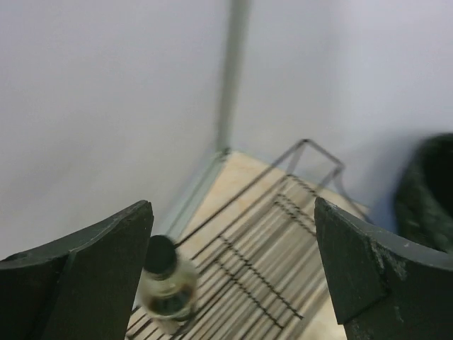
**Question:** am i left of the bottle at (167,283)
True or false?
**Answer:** False

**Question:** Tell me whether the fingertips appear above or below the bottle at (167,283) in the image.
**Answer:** The fingertips appear above the bottle at (167,283) in the image.

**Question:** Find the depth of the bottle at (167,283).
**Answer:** Close to 24.4 centimetres.

